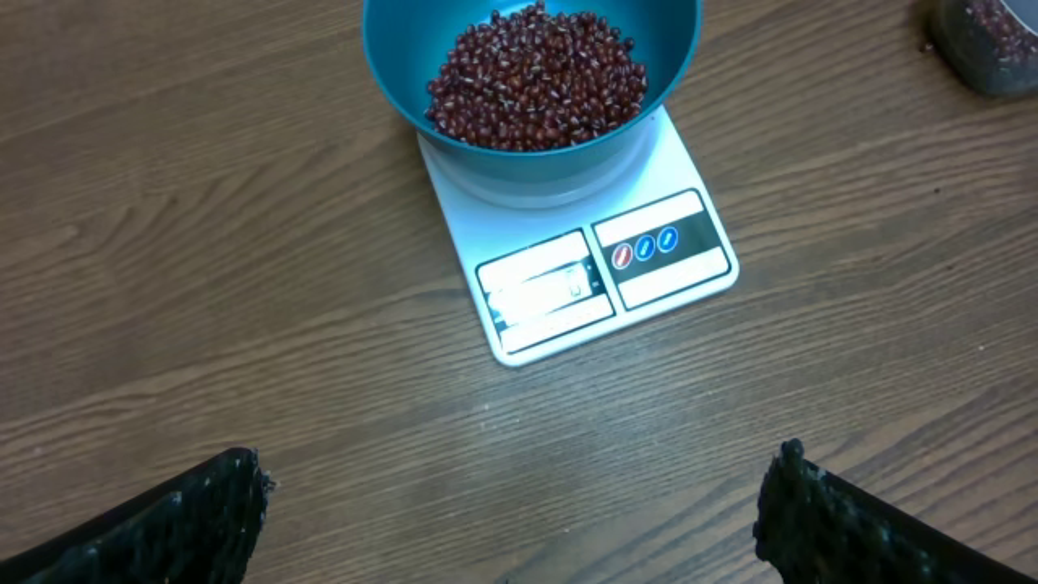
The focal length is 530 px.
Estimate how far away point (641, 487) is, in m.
0.291
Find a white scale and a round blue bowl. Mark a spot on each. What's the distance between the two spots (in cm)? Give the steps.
White scale: pixel (592, 261), depth ≈ 30.8 cm
Round blue bowl: pixel (412, 26), depth ≈ 29.6 cm
Difference in the image plane ≈ 16.7 cm
Depth difference = 30.8 - 29.6 = 1.2 cm
Distance = √(difference in the image plane² + depth difference²) = √(16.7² + 1.2²) = 16.7 cm
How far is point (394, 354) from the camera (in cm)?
32.0
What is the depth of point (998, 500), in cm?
27.9
